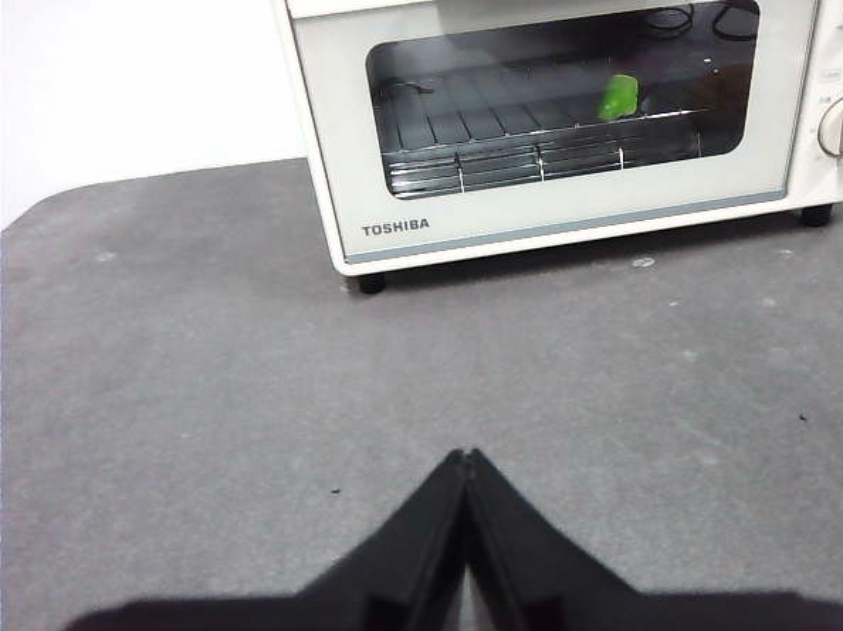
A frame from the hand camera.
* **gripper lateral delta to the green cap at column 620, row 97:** 90mm right
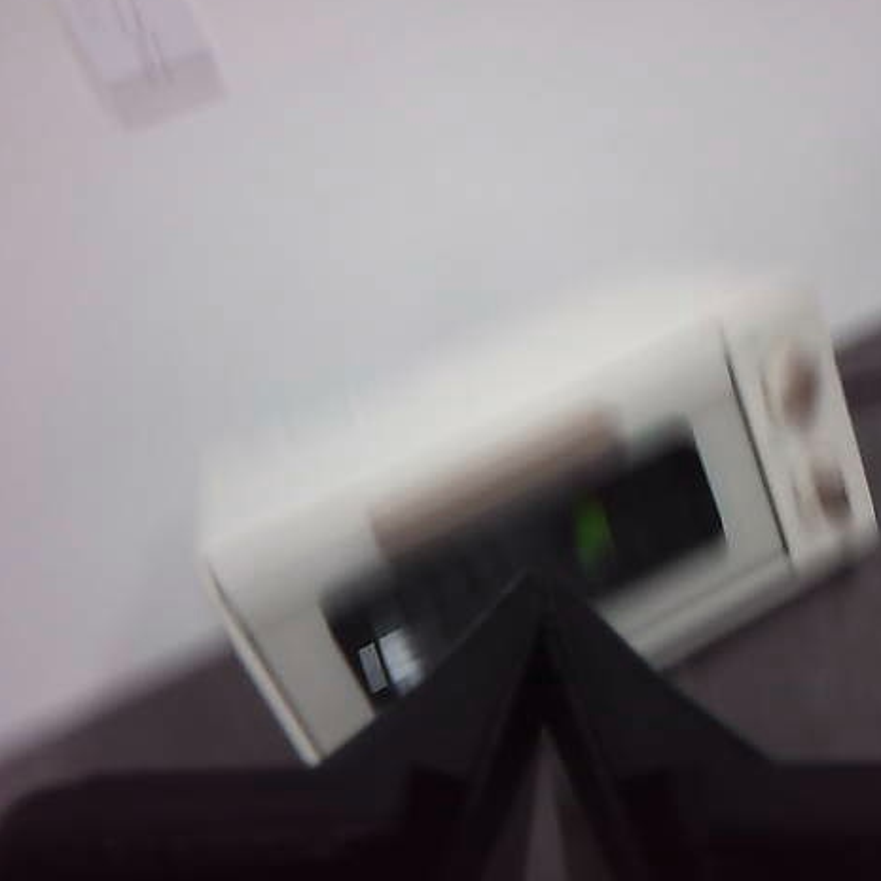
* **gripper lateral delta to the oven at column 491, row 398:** 29mm left
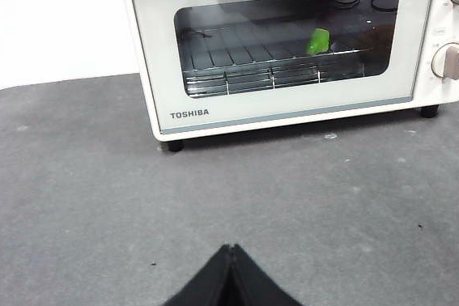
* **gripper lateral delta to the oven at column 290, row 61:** 62mm right
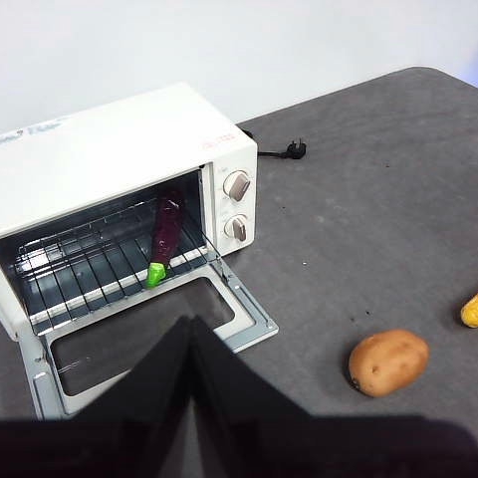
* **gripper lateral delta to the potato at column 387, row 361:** 214mm right
